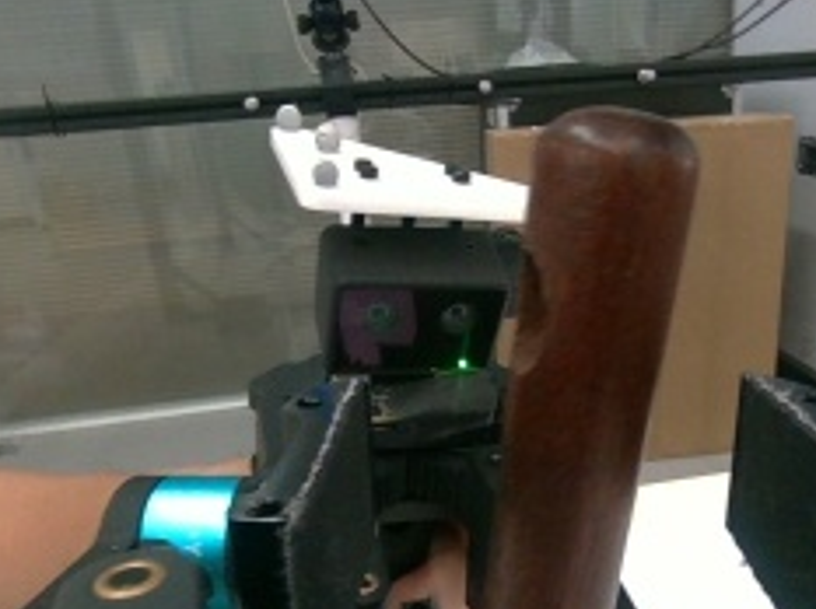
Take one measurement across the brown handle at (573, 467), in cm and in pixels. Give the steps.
Physical size ≈ 1.6 cm
Endpoints: (505, 458), (634, 476)
Size in pixels = √((634 − 505)² + (476 − 458)²) = 130 px
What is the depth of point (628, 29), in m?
2.533
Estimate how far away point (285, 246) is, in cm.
251.8
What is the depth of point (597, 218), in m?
0.078
